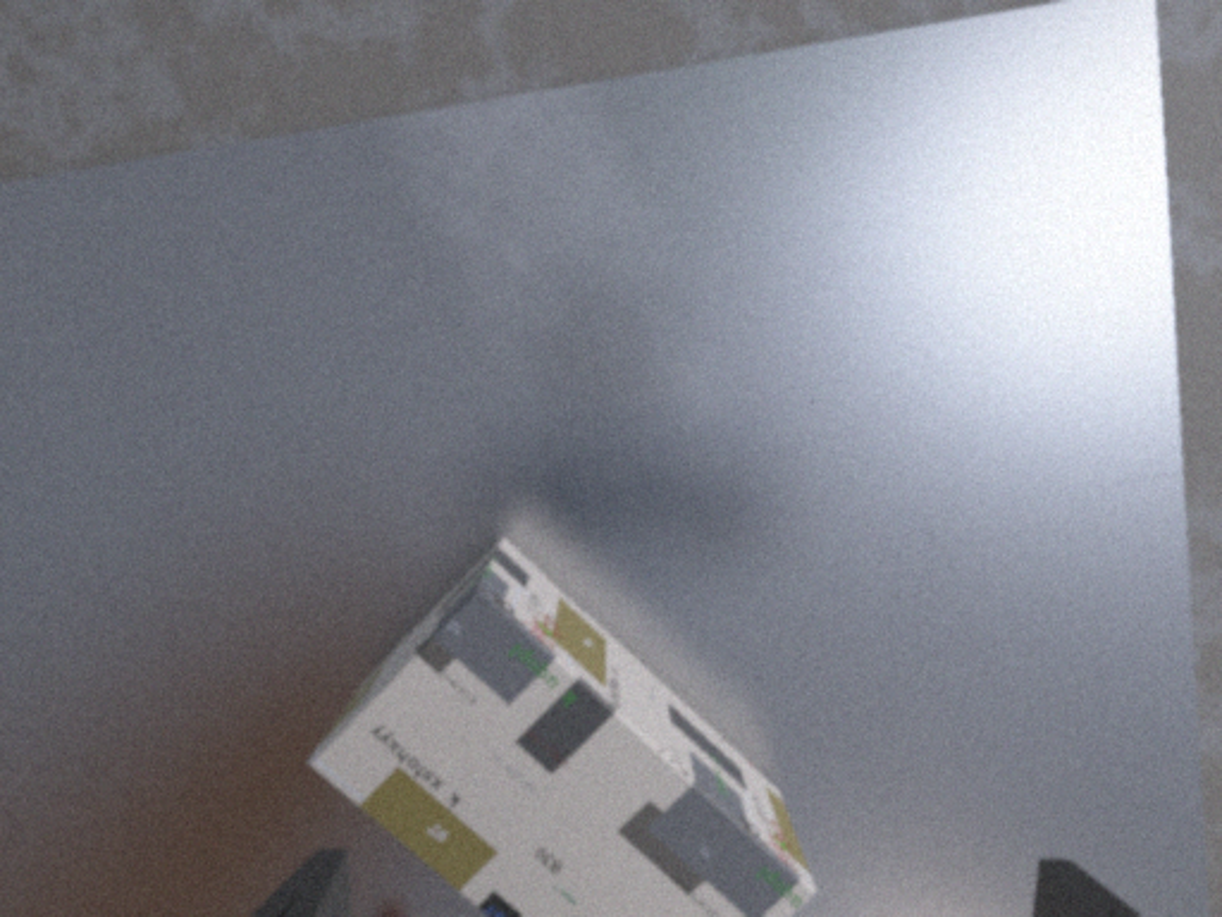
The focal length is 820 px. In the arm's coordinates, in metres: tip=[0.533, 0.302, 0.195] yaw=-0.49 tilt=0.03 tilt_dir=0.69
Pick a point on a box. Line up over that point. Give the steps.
Box: pixel (557, 767)
Spot straight below the gripper: (651, 631)
Error right in the image ≈ -0.020 m
Error up in the image ≈ -0.013 m
Image right, in the arm's axes = (cos(yaw), sin(yaw)) = (cos(-0.49), sin(-0.49)) = (0.882, -0.471)
Image up, in the arm's axes = (-sin(yaw), cos(yaw)) = (0.471, 0.882)
Move = error right × image right + error up × image up = -0.020 × (0.882, -0.471) + (-0.013) × (0.471, 0.882) = (-0.024, -0.002) m
New position = tip + move = (0.533, 0.302) + (-0.024, -0.002) = (0.509, 0.300) m
Distance to move = √((-0.024)² + (-0.002)²) = 0.024 m
Lined up to begin with (within 0.02 m)? 0.024 ≥ 0.02, so no
